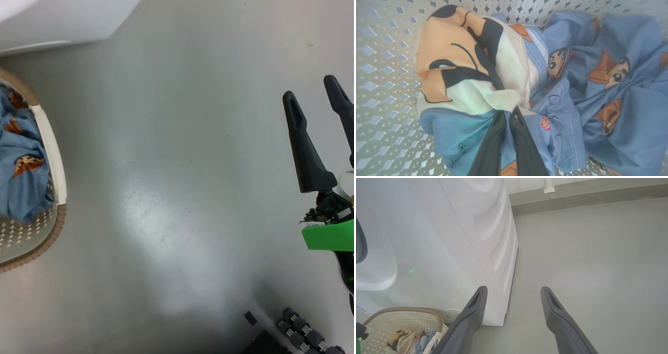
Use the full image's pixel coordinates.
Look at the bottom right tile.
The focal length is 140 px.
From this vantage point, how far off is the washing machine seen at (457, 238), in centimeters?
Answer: 21.6
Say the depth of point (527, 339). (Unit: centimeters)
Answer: 37.7
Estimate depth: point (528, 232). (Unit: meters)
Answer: 0.794
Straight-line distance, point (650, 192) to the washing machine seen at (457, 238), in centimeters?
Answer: 106.9
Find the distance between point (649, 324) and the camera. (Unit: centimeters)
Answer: 33.6
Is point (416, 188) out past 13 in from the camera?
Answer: No
